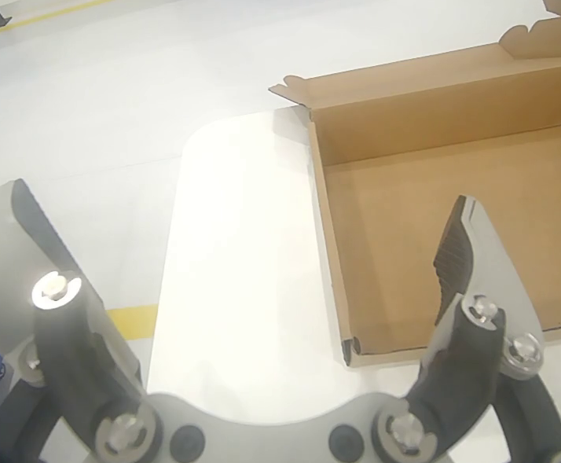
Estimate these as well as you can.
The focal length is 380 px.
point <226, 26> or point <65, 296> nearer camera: point <65, 296>
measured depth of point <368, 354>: 11.4 inches
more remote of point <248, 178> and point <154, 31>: point <154, 31>
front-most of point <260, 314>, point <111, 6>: point <260, 314>
